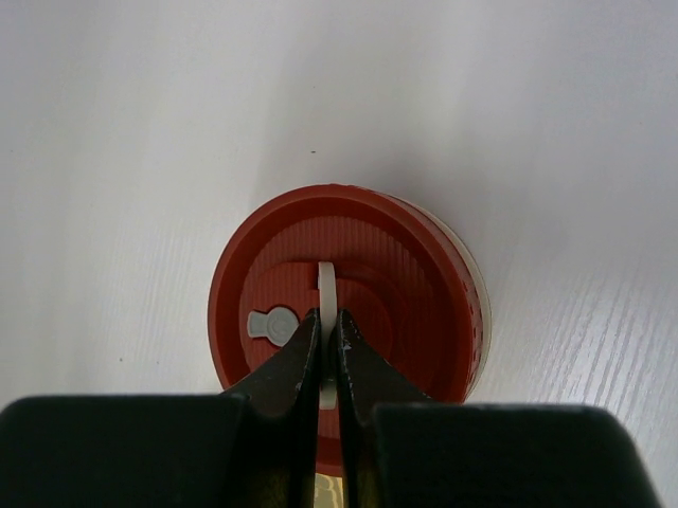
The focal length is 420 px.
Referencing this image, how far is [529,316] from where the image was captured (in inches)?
7.80

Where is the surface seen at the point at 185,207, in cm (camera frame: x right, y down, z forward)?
(-9.5, -3.1, 25.8)

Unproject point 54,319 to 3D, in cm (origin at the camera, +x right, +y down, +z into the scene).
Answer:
(-21.1, 4.6, 30.5)

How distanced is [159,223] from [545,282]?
0.227 m

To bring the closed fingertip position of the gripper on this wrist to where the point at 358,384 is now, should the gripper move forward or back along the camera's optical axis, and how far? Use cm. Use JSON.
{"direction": "back", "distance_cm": 6.7}

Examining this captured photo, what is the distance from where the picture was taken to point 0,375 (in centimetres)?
33.1

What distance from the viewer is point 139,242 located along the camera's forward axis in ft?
0.894

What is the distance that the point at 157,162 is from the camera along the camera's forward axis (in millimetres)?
262

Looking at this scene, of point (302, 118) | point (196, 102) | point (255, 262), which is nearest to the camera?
point (255, 262)

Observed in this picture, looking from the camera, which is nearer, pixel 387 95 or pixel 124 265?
pixel 387 95

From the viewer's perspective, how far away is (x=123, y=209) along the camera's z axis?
27.4cm

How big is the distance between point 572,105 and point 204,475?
210mm

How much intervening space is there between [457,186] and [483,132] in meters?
0.028

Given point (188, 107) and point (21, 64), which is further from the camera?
point (21, 64)

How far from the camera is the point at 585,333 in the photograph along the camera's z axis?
0.191 m

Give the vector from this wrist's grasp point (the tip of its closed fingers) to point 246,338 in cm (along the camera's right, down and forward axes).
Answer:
(-3.5, 1.3, 2.3)

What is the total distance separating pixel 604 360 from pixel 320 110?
0.611 feet

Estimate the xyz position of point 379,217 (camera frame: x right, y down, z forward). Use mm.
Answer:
(14, -14, 145)

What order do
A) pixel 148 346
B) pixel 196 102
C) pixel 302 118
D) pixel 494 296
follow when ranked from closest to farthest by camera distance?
pixel 494 296 → pixel 302 118 → pixel 196 102 → pixel 148 346

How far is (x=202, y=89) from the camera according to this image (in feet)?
0.806

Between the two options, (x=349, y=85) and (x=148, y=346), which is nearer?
(x=349, y=85)

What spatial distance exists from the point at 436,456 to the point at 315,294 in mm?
124

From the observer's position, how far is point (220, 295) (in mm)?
171

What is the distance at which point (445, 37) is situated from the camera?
0.199 m

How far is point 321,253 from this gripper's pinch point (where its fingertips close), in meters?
0.022

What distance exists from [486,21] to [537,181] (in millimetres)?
79

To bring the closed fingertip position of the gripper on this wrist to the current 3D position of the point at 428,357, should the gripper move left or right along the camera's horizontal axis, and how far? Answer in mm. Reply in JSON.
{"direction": "right", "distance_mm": 35}
